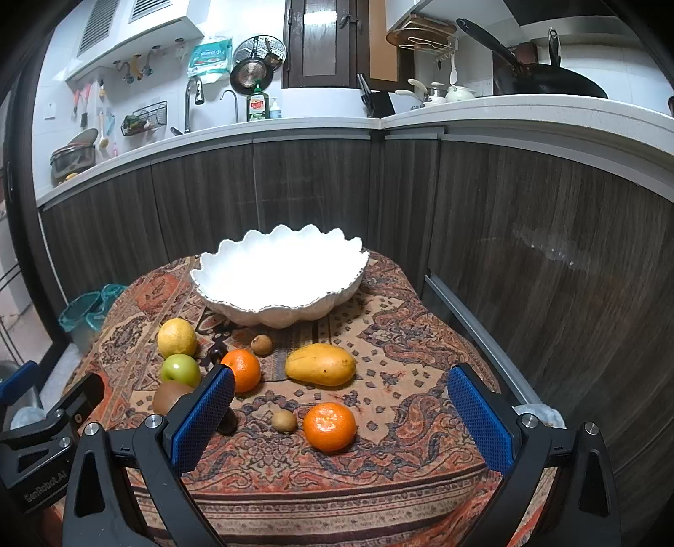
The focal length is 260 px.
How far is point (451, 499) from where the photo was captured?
149mm

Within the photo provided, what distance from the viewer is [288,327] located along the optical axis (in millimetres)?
353

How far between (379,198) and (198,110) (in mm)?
1095

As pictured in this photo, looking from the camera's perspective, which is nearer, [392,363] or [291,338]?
[392,363]

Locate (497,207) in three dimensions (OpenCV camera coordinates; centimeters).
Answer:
(24.6, -13.0, 34.1)

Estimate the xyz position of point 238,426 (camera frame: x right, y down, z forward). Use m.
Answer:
(-0.101, 0.135, 0.216)

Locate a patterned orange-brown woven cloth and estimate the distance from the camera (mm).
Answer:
(421, 336), 333 mm

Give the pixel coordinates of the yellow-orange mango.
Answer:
[320,364]

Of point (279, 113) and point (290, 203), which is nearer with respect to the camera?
point (290, 203)

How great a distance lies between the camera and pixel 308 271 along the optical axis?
18.62 inches

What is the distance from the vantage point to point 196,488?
0.15m

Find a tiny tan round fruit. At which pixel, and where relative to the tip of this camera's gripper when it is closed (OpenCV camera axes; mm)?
[284, 420], offset (-52, 82, 81)

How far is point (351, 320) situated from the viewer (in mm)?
364

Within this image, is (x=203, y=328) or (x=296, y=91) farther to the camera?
(x=296, y=91)

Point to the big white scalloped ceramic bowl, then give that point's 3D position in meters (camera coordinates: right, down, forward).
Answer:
[278, 273], at (-0.116, -0.029, 0.471)

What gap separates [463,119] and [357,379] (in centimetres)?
44.6

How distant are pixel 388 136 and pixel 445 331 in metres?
0.67

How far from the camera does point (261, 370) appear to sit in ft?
0.94

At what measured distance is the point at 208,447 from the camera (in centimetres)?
18.9

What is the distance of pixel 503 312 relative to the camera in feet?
1.17

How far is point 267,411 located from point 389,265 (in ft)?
1.21
